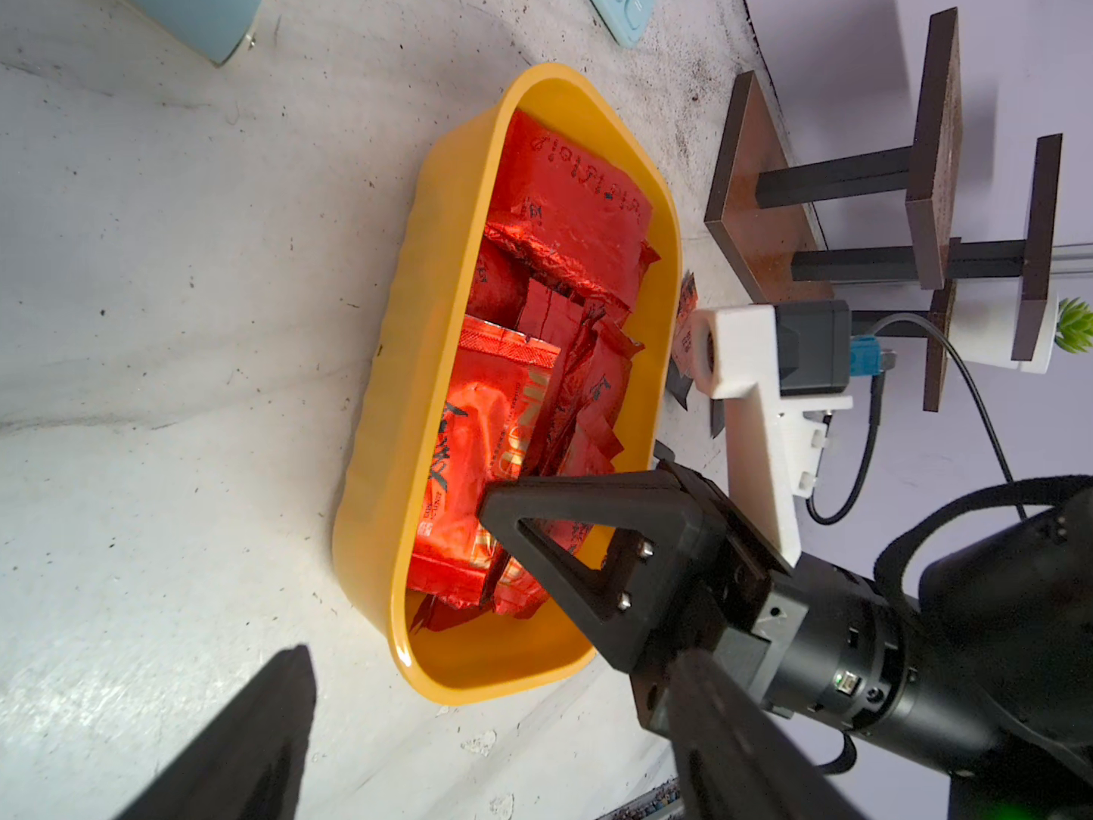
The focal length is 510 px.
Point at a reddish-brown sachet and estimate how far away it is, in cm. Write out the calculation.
Location: (503, 361)
Edge pixels: (438, 597), (512, 331)
Size in pixels = √((512 - 438)² + (597 - 331)²) = 276 px
Actual size ≈ 10.9 cm
Depth = focal length × actual size / size in pixels = 510 × 10.9 / 276 = 20.1 cm
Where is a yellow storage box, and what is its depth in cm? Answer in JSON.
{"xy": [492, 656], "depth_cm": 22.8}
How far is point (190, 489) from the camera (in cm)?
18.0
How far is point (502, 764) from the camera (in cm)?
31.9
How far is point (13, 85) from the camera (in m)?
0.141
